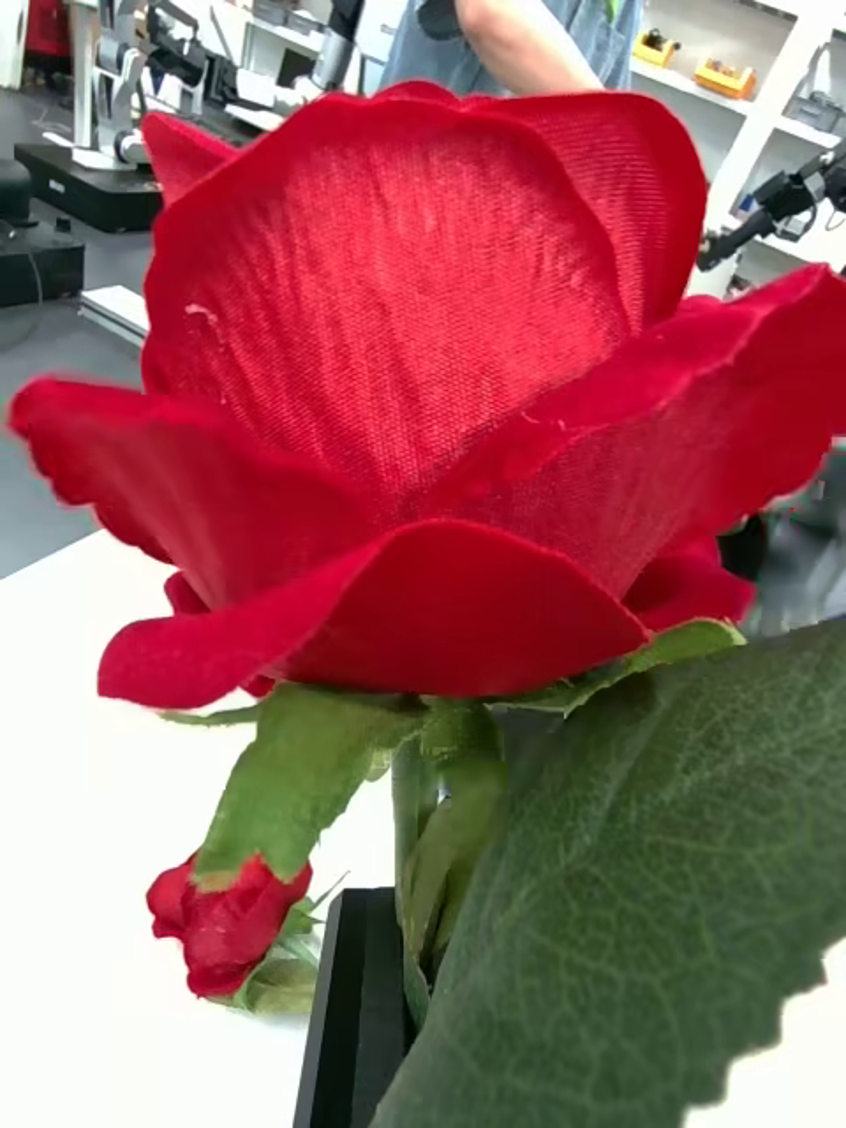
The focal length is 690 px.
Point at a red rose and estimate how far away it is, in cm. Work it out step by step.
Location: (221, 942)
Edge pixels: (165, 871), (272, 943)
Span in the image = √((272 - 165)² + (943 - 871)²) = 129 px
Real span ≈ 6.3 cm
Depth = focal length × real span / span in the image = 690 × 6.3 / 129 = 33.7 cm
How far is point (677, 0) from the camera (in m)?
4.240
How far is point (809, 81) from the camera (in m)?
4.149
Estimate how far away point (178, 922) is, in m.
0.330
